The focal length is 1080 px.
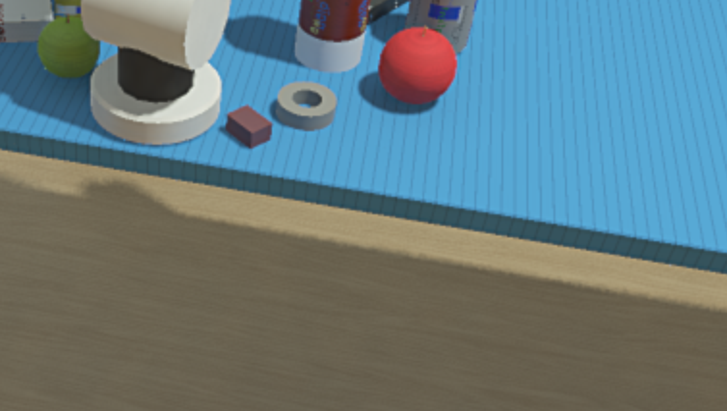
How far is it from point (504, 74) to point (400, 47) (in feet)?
0.538

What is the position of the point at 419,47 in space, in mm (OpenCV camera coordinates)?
(56, -163, 1149)

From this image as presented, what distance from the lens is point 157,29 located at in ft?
3.296

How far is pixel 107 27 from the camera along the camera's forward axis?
1025 millimetres

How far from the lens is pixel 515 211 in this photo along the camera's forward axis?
3.559ft

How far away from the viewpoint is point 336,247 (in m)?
2.019

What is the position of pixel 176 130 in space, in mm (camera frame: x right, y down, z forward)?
(-187, -76, 1076)

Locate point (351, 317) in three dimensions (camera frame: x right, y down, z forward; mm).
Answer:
(-20, 195, 1891)

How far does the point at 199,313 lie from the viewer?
6.047ft

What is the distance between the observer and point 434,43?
3.794 feet

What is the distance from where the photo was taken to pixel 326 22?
46.53 inches

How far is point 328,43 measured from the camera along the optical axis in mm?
1199

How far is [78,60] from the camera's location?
1116mm
